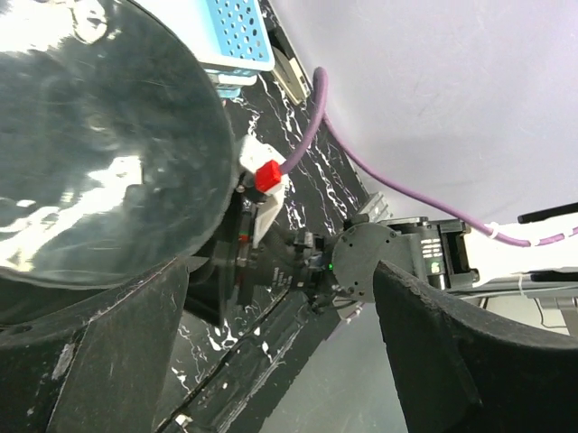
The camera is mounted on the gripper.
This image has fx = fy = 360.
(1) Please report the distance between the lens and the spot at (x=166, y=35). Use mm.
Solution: roughly 237 millimetres
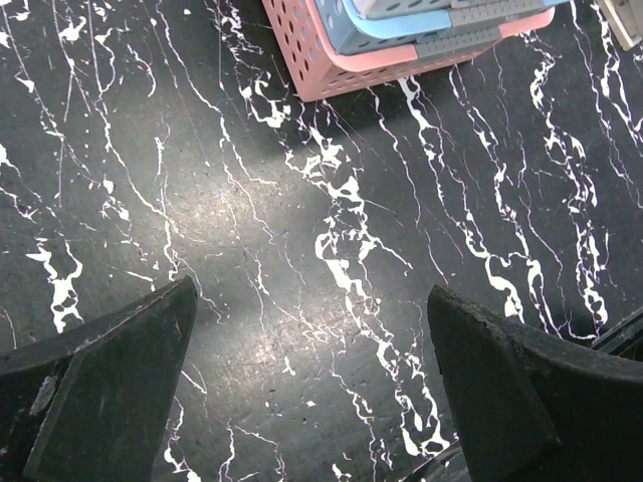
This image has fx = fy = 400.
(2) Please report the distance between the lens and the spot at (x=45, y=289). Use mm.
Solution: roughly 254 millimetres
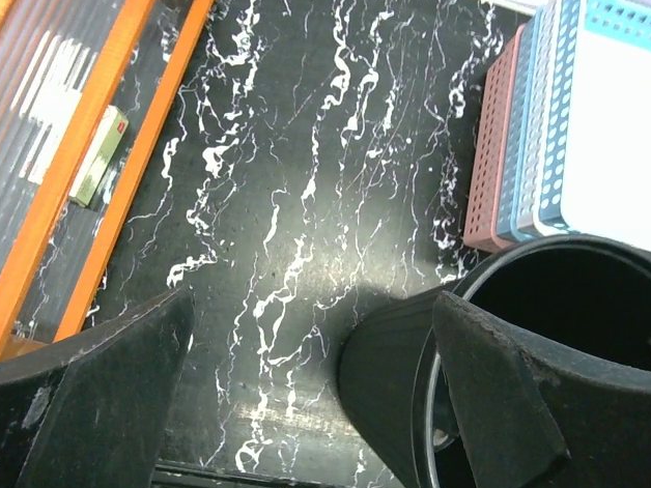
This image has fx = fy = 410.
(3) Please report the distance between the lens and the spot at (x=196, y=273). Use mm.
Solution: roughly 479 millimetres
